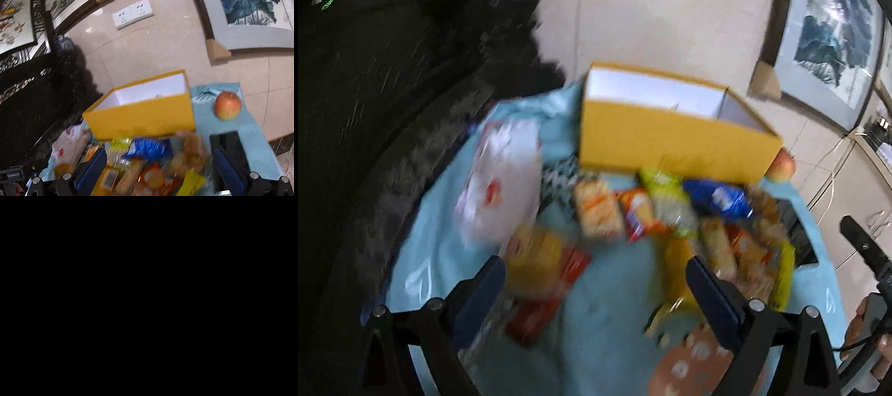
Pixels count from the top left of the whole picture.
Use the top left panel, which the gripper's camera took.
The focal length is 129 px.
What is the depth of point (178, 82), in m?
0.48
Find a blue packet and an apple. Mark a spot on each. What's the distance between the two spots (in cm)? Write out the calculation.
Blue packet: pixel (149, 147), depth ≈ 26.8 cm
Apple: pixel (227, 105), depth ≈ 29.4 cm
Difference in the image plane ≈ 21.3 cm
Depth difference = 29.4 - 26.8 = 2.6 cm
Total distance = √(difference in the image plane² + depth difference²) = √(21.3² + 2.6²) = 21.5 cm
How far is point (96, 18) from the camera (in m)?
0.42
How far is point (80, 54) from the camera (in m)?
0.53
